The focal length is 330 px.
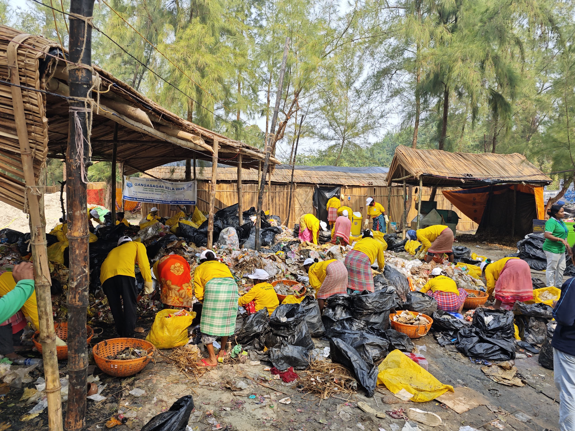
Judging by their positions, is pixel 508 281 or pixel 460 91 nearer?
pixel 508 281

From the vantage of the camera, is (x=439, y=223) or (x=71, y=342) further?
(x=439, y=223)

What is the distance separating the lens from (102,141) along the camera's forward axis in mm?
7652

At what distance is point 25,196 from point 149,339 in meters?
2.52

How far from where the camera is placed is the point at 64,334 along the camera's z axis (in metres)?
4.16

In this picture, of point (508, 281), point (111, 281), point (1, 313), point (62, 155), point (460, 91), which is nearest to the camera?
point (1, 313)

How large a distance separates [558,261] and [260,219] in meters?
6.46

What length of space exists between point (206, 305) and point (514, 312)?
4.77 m

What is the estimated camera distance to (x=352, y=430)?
2994 millimetres

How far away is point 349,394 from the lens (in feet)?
11.5

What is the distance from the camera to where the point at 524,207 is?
13391 millimetres

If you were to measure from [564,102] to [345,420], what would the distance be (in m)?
13.6

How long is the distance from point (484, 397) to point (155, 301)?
4847 mm

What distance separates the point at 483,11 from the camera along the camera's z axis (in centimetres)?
1431

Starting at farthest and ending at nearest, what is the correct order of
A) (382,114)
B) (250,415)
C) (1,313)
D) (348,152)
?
(348,152) > (382,114) > (250,415) > (1,313)

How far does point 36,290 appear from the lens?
7.42 feet

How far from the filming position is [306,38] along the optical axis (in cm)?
1161

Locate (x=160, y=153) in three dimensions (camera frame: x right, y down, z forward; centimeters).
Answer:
(-357, -174, 940)

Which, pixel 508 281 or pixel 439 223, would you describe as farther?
pixel 439 223

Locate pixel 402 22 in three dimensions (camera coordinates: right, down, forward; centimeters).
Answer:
(524, -879, 1522)

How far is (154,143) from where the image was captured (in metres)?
7.21

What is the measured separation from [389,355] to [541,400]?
63.5 inches

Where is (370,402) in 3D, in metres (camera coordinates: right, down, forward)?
(0.84, 1.90, 3.41)
